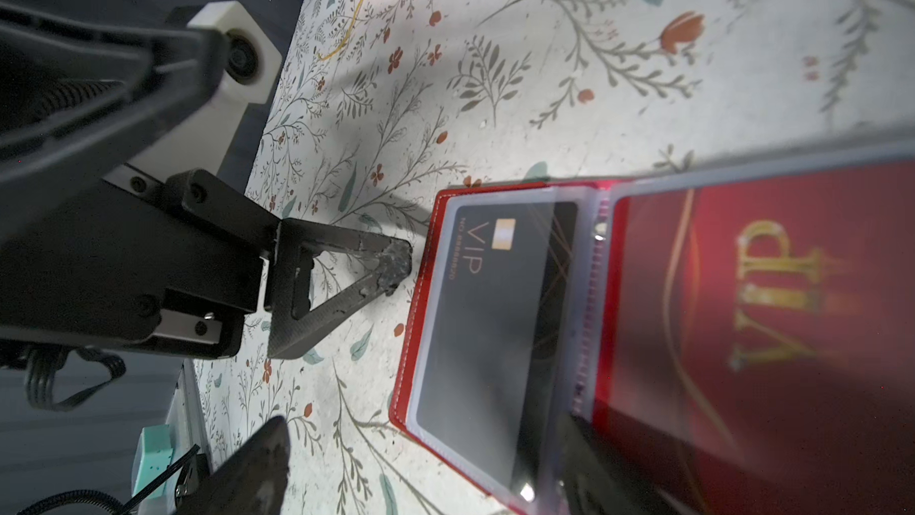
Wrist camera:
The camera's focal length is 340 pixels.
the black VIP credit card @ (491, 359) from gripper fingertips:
3.2cm
